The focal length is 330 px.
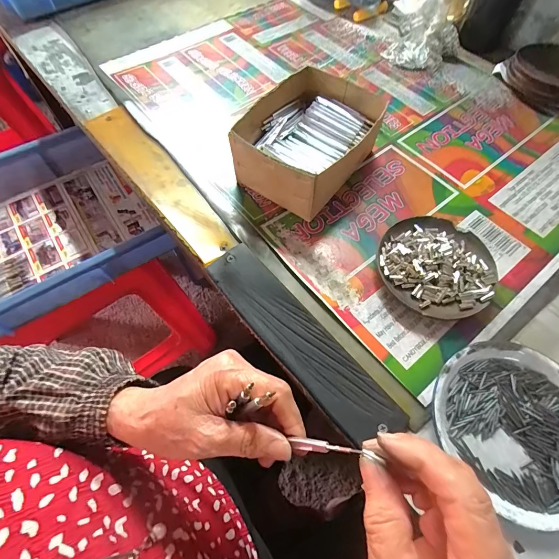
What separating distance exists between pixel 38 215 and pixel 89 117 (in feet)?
0.736

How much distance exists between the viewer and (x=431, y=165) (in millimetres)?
421

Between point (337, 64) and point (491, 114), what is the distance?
237mm

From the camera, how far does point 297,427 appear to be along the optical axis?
0.714 ft

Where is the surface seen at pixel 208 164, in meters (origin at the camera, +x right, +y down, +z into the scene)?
(-0.126, -0.204, 0.589)

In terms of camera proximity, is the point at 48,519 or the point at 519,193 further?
the point at 519,193

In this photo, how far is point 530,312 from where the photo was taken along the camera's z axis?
12.87 inches

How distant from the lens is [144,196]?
1.276 ft

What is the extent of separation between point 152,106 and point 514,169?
0.497 m

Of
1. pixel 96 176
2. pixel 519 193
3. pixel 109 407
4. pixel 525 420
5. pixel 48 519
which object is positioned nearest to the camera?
pixel 48 519

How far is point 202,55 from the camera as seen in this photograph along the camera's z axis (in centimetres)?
52.0

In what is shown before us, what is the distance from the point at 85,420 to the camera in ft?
0.783

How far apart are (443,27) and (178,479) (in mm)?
692

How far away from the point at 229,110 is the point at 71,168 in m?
0.330

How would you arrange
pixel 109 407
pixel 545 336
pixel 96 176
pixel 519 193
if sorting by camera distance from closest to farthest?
pixel 109 407, pixel 545 336, pixel 519 193, pixel 96 176

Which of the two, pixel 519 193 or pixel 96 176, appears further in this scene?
pixel 96 176

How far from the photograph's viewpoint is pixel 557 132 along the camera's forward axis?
1.469 feet

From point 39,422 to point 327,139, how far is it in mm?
390

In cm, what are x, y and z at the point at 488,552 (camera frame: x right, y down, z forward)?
(8.2, 10.7, 13.0)

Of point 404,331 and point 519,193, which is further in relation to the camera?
point 519,193

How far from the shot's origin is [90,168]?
61.6 cm

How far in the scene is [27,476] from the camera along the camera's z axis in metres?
0.213

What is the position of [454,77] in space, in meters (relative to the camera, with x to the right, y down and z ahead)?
(0.262, -0.303, 0.498)
